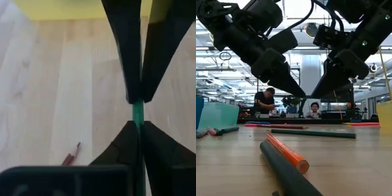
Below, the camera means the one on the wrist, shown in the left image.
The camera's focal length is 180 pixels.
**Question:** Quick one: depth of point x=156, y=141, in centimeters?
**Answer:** 7.4 centimeters

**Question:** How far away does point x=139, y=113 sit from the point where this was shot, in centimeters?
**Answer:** 10.7 centimeters

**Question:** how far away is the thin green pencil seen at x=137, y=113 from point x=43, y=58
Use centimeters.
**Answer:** 20.1 centimeters

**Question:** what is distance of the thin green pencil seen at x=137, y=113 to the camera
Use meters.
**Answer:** 0.107 meters

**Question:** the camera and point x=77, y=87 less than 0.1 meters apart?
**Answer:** nope

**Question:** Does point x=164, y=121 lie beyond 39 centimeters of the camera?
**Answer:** nope

